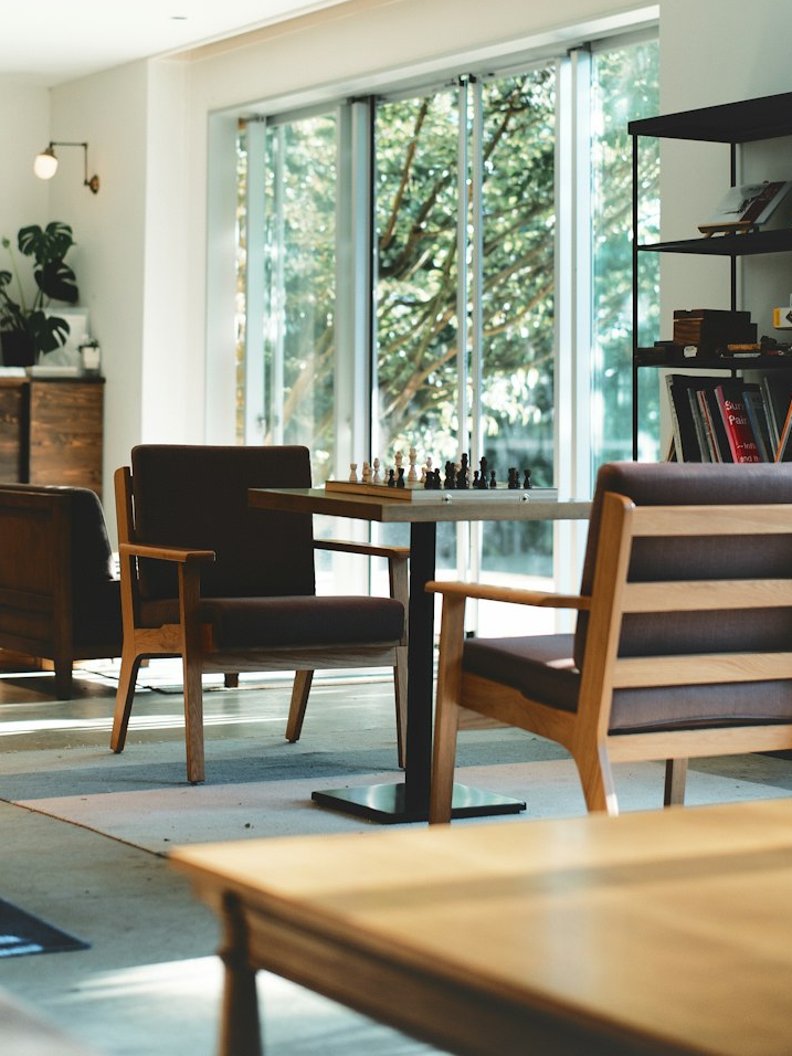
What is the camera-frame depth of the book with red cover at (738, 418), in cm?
541.0
